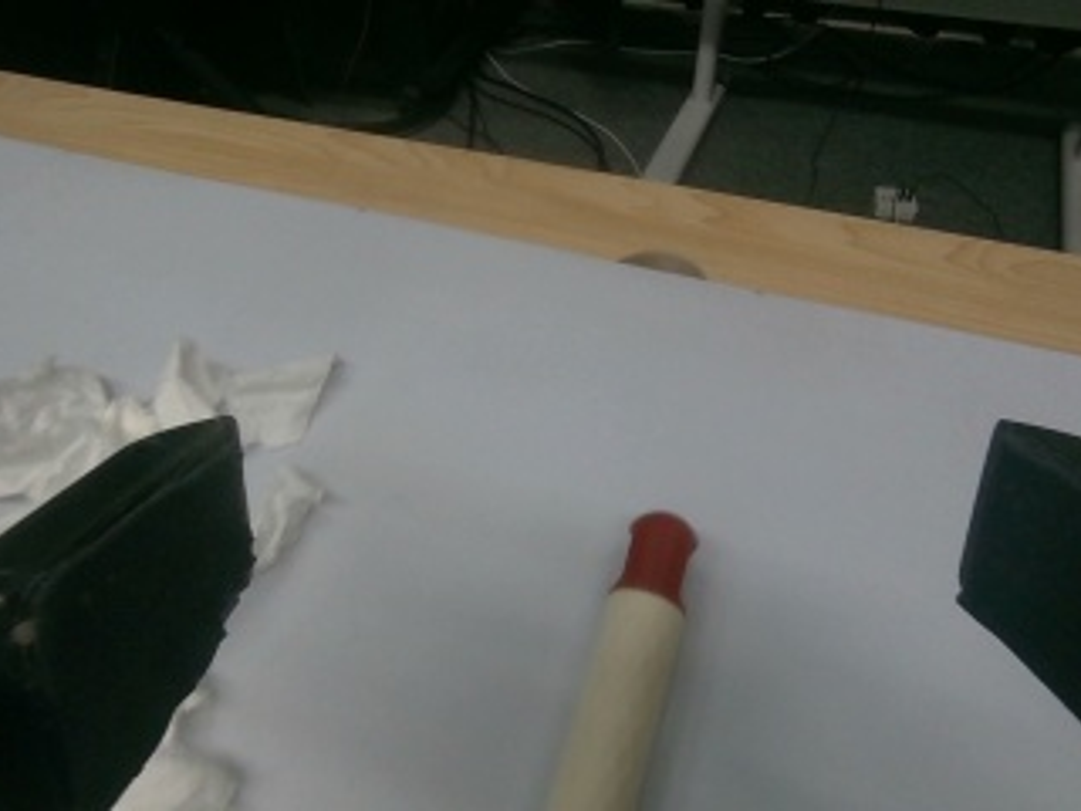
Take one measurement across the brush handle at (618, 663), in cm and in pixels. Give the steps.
Physical span: about 2.2 cm
Edge pixels: (591, 656), (669, 678)
Span in pixels = sqrt((669 - 591)^2 + (678 - 656)^2) = 81 px
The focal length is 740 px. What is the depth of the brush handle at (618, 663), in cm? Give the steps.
Depth = focal length * physical span / span in pixels = 740 * 2.2 / 81 = 20.1 cm
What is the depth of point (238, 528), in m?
0.08
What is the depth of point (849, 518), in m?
0.25
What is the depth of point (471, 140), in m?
1.65
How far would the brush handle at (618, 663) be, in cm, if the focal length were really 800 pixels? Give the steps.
Depth = focal length * physical span / span in pixels = 800 * 2.2 / 81 = 21.7 cm
